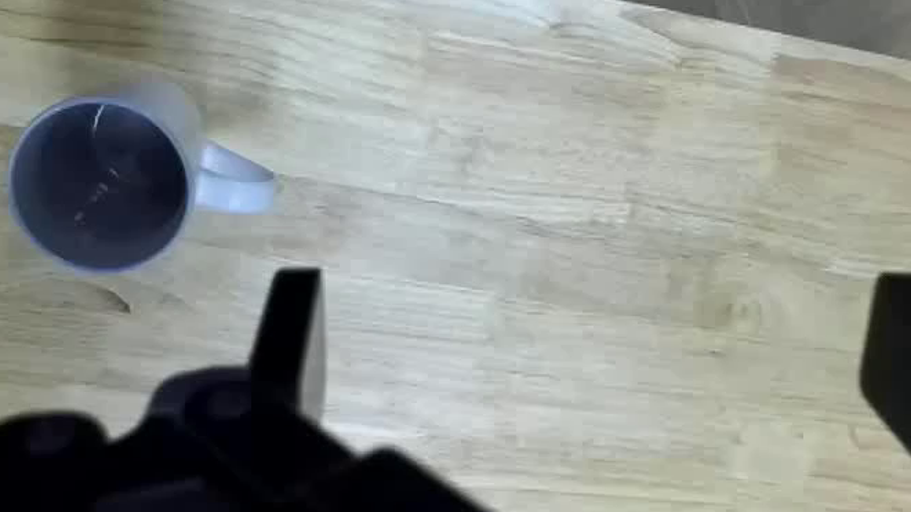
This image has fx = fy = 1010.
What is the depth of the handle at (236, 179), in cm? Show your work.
Actual span ≈ 3.7 cm
Edge pixels: (199, 175), (275, 184)
Span in the image = √((275 - 199)² + (184 - 175)²) = 77 px
Distance = focal length · actual span / span in the image = 1010 · 3.7 / 77 = 48.5 cm
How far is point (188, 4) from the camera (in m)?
0.569
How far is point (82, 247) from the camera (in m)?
0.486
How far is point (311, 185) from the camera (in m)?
0.602
